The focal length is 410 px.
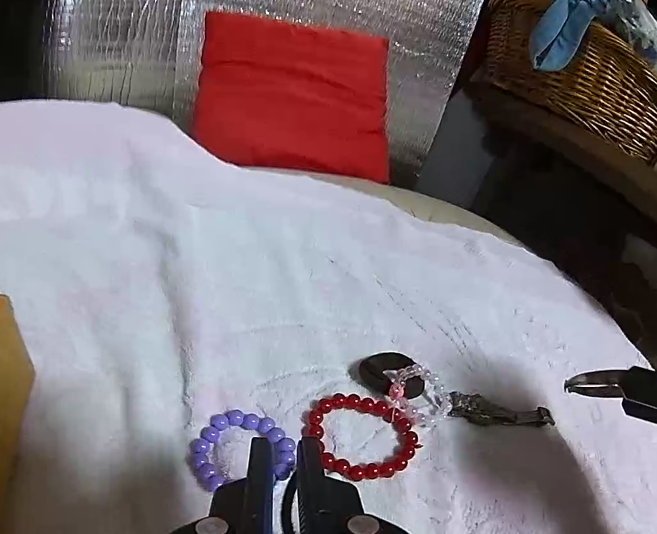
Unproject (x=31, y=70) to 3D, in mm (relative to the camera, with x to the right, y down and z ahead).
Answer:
(-659, -514, 686)

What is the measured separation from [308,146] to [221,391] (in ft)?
1.95

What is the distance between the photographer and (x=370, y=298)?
1.165 ft

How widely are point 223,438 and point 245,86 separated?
0.69 m

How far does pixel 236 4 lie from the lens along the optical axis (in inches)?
29.65

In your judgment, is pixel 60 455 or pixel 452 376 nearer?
pixel 60 455

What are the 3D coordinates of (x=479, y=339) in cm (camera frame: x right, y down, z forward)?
(14.0, 6.1, 35.2)

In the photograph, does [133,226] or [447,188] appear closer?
[133,226]

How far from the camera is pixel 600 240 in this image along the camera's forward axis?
0.83 m

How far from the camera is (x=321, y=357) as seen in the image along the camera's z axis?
0.28 metres

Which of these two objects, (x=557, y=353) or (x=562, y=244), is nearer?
(x=557, y=353)

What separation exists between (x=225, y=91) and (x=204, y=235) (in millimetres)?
458

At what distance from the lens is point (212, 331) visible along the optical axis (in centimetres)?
26.5

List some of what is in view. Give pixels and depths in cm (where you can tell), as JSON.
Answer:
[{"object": "bronze strap", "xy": [503, 415], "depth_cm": 27.4}, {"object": "red cushion", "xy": [292, 89], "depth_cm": 74.4}, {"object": "purple bead bracelet", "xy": [236, 442]}, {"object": "clear pink-tinted bead bracelet", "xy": [418, 393]}, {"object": "dark round disc", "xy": [382, 368], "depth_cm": 26.4}, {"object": "red bead bracelet", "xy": [364, 436]}]

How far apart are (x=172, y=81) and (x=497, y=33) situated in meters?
0.73

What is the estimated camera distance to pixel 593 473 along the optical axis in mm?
255

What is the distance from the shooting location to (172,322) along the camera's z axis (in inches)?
10.44

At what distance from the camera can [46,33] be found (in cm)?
65.3
